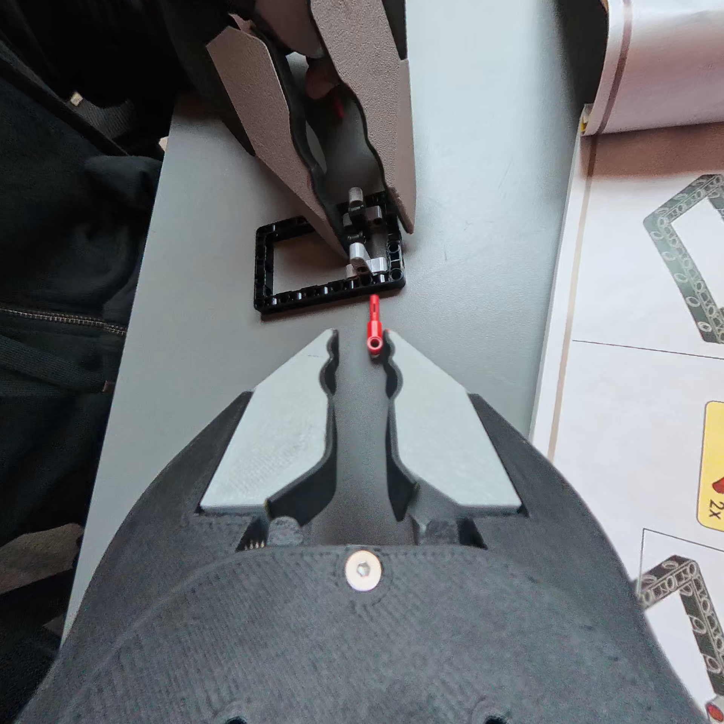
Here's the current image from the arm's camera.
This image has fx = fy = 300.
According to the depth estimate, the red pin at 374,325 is 5.9 inches from the camera.
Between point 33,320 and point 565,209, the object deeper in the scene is point 33,320.
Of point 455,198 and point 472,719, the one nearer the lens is point 472,719.
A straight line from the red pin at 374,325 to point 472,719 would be 5.1 inches long.
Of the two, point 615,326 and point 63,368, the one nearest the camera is point 615,326.
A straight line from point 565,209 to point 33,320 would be 12.5 inches long.
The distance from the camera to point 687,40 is 4.0 inches.
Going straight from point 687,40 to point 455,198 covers 3.4 inches.
